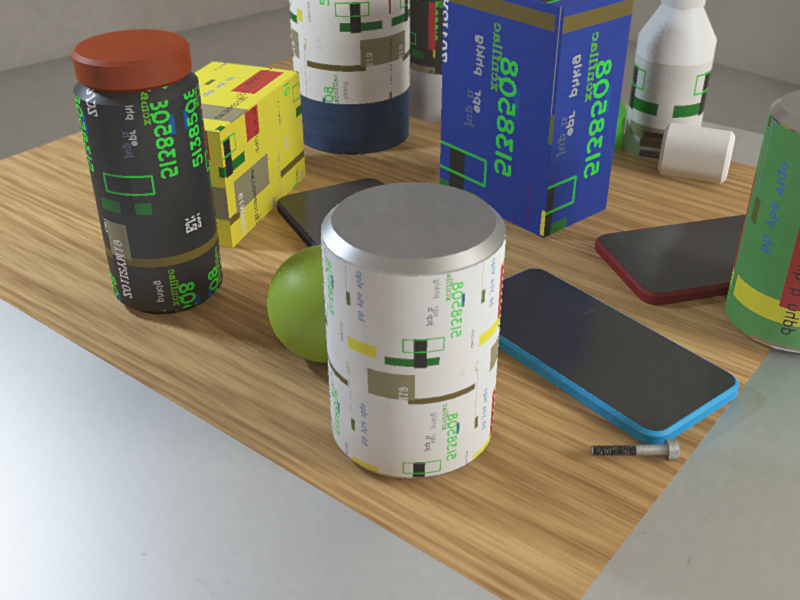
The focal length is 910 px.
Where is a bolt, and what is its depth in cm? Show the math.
Location: (640, 450)
Edges: (590, 450), (679, 450)
Size in the image = 679 - 590 = 89 px
Real size ≈ 3.8 cm
Depth = focal length · real size / size in the image = 910 · 3.8 / 89 = 38.9 cm
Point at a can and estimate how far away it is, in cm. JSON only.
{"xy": [412, 326], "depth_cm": 34.8}
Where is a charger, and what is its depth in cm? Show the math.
Location: (691, 151)
Edges: (640, 143), (730, 158)
Size in the image = √((730 - 640)² + (158 - 143)²) = 91 px
Real size ≈ 6.2 cm
Depth = focal length · real size / size in the image = 910 · 6.2 / 91 = 62.0 cm
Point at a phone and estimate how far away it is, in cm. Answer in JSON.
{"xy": [608, 358], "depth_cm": 45.6}
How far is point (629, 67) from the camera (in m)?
3.58
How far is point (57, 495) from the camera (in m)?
0.39
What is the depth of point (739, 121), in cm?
309.9
